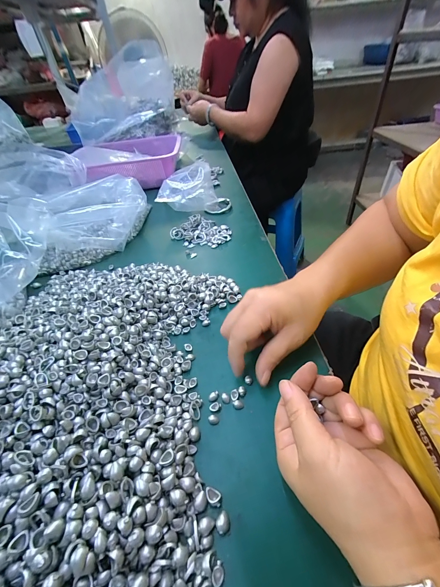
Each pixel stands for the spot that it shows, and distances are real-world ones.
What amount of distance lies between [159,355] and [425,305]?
0.244 meters

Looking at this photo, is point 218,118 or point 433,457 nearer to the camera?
point 433,457

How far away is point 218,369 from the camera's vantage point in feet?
0.888

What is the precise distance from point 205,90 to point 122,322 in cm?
198.6

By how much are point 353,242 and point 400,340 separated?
0.445 feet

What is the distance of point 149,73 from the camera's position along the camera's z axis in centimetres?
104.9

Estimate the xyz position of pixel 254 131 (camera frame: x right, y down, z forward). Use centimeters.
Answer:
(11.1, -52.4, 83.3)

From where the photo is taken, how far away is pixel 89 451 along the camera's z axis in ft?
0.659

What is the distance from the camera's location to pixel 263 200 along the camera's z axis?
1.062 meters

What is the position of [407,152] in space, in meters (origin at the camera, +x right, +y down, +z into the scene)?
(0.940, -0.704, 1.280)

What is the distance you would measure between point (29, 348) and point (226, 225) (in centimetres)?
36.0

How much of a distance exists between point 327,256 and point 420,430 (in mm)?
191

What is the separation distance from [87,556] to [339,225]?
2.149 metres

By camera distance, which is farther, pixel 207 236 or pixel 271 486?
pixel 207 236

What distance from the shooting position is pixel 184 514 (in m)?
0.181

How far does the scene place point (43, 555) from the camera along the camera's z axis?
0.490 ft

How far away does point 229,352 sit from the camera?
9.50 inches

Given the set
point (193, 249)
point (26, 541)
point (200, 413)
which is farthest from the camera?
point (193, 249)

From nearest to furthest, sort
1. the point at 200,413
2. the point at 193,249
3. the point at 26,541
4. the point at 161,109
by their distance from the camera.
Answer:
the point at 26,541
the point at 200,413
the point at 193,249
the point at 161,109

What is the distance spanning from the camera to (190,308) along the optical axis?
33.6 centimetres

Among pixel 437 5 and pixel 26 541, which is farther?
pixel 437 5

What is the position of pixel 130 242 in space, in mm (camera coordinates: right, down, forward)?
(-172, -97, 493)

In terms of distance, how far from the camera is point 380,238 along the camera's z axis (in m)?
0.291
